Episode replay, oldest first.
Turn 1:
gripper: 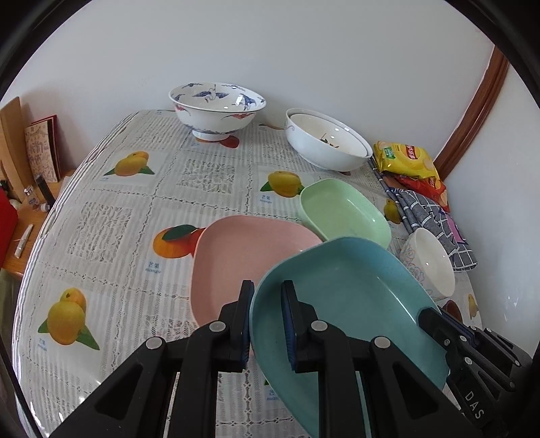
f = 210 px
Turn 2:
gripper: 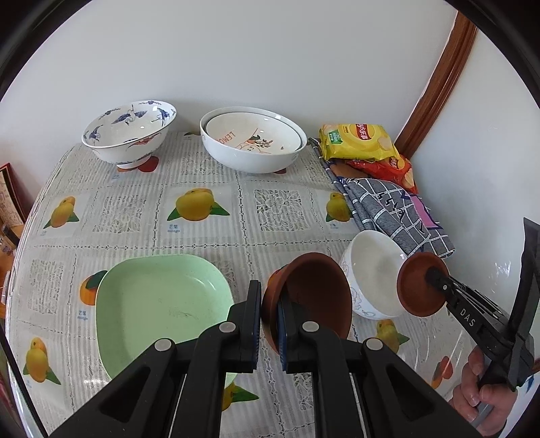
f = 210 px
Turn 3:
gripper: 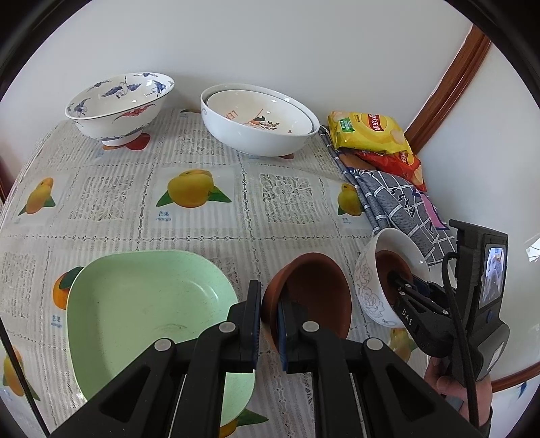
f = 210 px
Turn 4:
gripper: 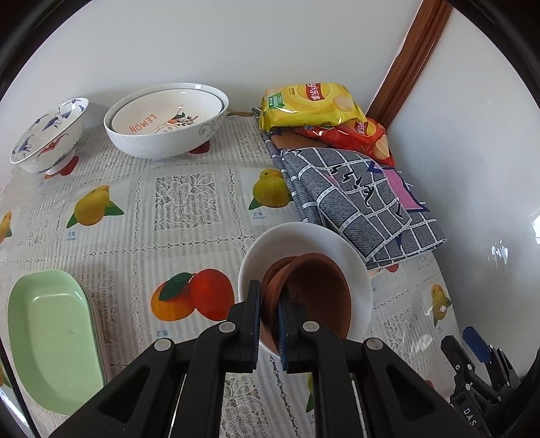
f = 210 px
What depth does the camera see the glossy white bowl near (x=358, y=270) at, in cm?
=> around 18.2 cm
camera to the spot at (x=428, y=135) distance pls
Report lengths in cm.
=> around 35.6 cm
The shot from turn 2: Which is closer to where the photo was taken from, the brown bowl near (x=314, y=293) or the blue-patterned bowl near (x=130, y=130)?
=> the brown bowl
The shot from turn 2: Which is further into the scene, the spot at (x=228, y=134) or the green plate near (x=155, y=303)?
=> the spot at (x=228, y=134)
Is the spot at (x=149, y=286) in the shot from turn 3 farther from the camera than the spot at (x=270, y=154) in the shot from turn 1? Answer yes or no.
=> no
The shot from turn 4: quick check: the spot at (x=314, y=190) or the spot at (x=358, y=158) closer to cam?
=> the spot at (x=314, y=190)
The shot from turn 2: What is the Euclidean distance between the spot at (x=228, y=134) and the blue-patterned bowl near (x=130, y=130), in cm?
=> around 21.4 cm
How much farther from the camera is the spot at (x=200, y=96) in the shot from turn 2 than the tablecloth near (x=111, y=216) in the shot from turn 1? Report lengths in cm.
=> 15.0 cm
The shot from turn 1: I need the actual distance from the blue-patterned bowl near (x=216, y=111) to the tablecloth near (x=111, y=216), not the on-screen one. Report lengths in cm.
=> around 20.4 cm
